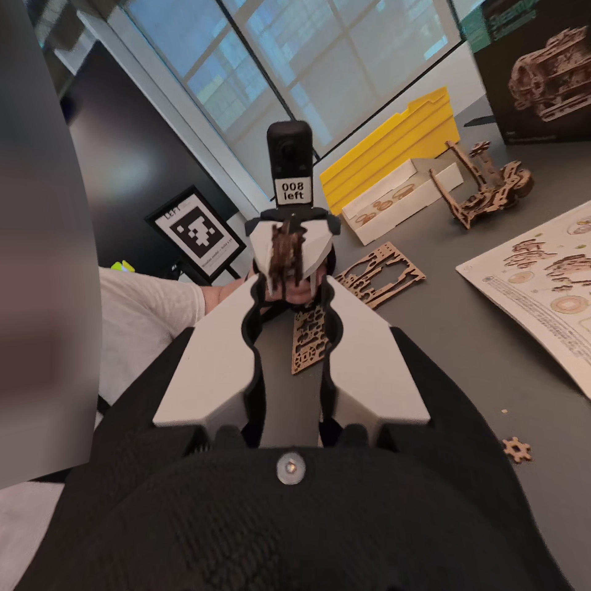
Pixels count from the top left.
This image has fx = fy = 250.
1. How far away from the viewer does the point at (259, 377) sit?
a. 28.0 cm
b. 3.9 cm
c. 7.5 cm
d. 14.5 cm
c
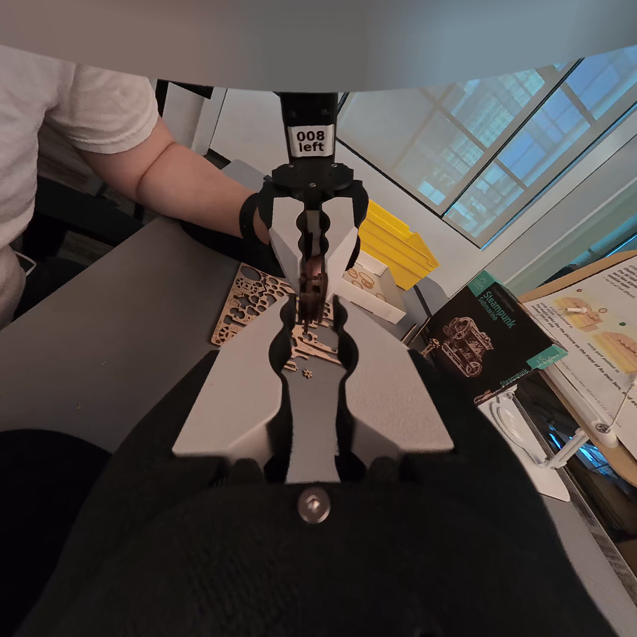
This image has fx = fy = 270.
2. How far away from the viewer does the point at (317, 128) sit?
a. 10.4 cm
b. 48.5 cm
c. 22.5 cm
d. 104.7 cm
c
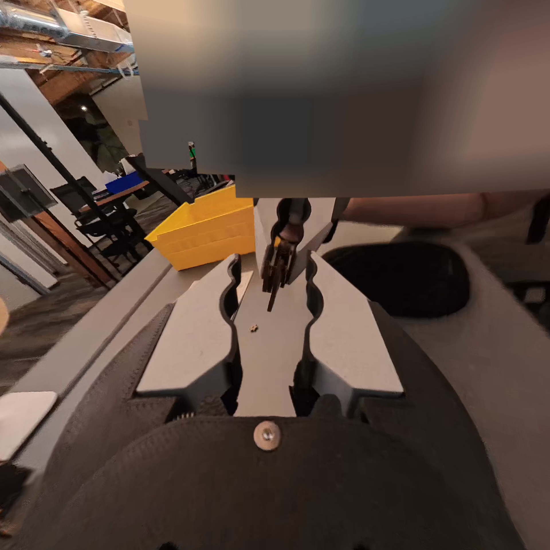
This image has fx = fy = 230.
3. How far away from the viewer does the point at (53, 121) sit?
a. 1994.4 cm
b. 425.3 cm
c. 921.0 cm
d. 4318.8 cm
b
